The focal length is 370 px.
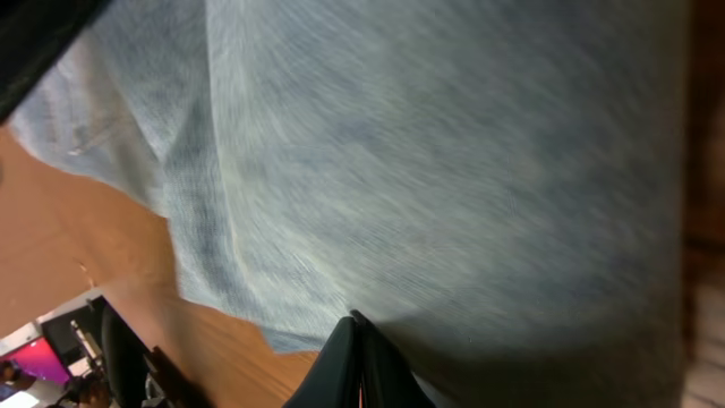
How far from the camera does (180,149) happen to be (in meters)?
0.162

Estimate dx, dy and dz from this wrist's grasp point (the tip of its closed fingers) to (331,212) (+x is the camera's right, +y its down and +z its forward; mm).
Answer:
(-8, -32, 21)

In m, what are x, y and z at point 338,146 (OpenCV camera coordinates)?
(-0.006, -0.016, 0.106)

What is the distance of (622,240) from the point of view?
74 millimetres

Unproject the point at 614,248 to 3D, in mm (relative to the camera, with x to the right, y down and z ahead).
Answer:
(53, 10, 75)

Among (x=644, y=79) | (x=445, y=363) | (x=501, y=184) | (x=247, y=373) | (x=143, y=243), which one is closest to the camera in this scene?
(x=644, y=79)

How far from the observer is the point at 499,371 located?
102 mm

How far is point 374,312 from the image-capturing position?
11.9 cm

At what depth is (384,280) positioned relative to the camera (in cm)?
11.2

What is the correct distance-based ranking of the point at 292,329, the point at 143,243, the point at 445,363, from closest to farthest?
1. the point at 445,363
2. the point at 292,329
3. the point at 143,243

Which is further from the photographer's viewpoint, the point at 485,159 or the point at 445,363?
the point at 445,363

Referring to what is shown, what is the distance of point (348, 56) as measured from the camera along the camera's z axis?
9.4cm

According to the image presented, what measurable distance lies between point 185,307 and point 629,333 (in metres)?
0.338

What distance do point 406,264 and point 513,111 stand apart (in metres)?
0.051

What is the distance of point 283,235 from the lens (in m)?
0.133

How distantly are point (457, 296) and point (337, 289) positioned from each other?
44mm

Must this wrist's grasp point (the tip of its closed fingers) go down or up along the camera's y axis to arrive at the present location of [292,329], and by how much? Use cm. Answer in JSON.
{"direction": "down", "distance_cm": 1.9}

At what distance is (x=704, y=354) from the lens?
7.5 centimetres

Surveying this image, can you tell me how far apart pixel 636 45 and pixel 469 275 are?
0.060m

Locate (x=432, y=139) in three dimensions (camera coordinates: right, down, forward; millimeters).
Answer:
(18, -15, 89)

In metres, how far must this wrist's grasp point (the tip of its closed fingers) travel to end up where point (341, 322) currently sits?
0.011

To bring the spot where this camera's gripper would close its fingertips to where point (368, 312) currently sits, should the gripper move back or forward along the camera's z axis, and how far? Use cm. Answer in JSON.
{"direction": "forward", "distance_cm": 2.6}

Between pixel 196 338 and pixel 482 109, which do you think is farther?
pixel 196 338

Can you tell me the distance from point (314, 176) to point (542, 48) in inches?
2.78

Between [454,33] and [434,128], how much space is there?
21mm

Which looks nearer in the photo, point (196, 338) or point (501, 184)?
point (501, 184)

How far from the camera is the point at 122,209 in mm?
346
